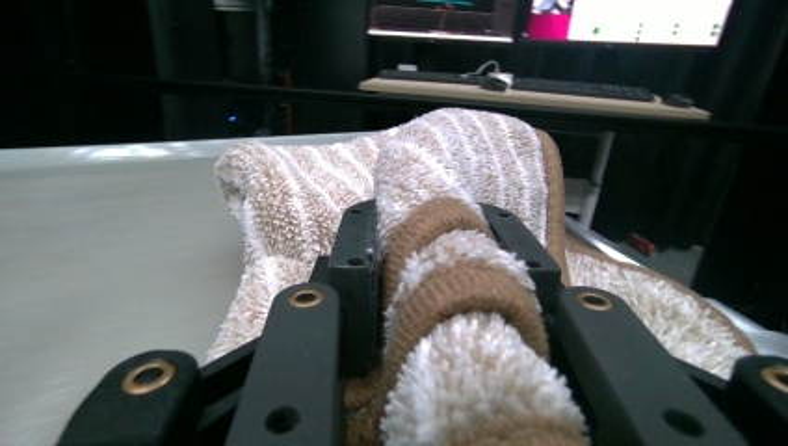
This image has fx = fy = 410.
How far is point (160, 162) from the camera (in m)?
0.257
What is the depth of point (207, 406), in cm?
6.6
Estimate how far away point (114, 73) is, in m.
1.243
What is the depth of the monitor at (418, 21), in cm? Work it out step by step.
Physical span ≈ 52.8 cm
Edge pixels: (368, 21), (513, 21)
Span in pixels = 513 − 368 = 145 px
Distance from the camera = focal length × physical span / span in pixels = 410 × 52.8 / 145 = 149.3 cm
